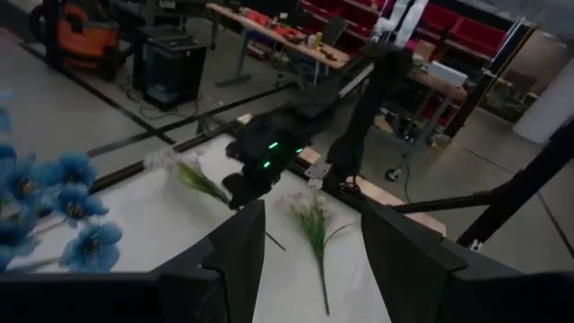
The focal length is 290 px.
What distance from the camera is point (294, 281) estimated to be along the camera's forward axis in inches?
21.92

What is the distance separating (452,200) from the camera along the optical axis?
70.4 cm

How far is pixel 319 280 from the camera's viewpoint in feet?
1.898

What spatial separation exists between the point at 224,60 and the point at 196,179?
3.765 meters

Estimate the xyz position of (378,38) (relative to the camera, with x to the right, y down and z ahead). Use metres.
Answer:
(0.787, -1.112, 2.550)

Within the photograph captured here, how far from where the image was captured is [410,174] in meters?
2.964

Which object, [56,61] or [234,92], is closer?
[56,61]

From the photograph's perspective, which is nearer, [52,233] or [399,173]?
[52,233]

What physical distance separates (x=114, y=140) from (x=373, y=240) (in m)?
2.340

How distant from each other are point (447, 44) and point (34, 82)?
13.674ft

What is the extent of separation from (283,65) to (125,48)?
2428mm

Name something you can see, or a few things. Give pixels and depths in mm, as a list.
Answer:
- white spray [199, 182]: 654 mm

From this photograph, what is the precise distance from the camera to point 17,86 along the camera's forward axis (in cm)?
217.3

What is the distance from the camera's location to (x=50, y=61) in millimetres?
2569

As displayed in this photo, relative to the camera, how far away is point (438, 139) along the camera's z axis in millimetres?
3835

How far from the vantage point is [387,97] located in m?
0.659

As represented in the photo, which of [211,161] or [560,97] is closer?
[211,161]

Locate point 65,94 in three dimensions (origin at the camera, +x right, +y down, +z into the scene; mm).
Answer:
(-1784, -554, 2291)
